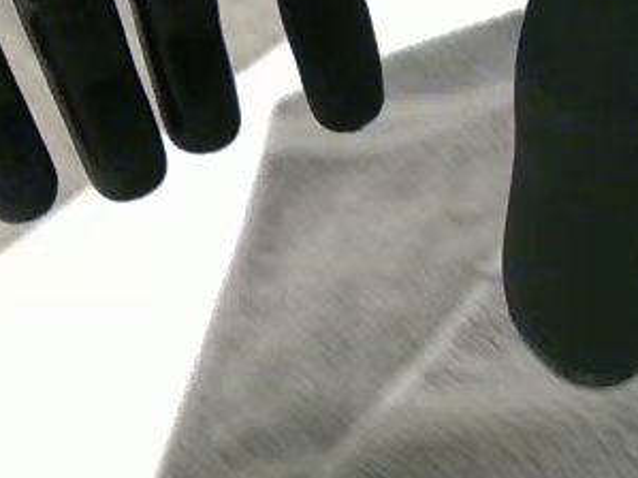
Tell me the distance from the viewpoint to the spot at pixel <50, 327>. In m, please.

0.538 meters

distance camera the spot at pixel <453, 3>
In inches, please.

28.6 inches

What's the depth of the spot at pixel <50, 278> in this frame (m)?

0.605 meters

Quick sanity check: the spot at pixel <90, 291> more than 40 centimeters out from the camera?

yes

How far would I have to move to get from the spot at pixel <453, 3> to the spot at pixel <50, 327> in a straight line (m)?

0.432 meters

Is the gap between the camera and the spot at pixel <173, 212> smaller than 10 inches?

no

